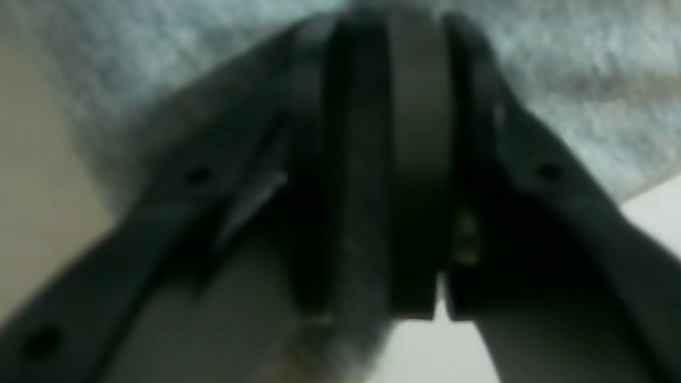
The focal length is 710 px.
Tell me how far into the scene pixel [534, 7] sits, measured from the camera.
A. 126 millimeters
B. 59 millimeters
A

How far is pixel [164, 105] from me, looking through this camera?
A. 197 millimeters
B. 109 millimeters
B

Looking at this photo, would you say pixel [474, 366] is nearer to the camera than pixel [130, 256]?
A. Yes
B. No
B

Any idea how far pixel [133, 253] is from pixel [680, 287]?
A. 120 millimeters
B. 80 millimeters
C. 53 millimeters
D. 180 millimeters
C

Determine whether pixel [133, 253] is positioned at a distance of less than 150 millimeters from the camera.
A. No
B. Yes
B

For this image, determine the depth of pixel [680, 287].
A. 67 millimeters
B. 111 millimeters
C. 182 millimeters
A

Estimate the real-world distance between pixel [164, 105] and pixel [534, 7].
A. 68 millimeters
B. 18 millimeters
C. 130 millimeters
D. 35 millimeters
A

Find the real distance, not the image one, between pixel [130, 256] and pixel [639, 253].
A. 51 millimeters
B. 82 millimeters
A

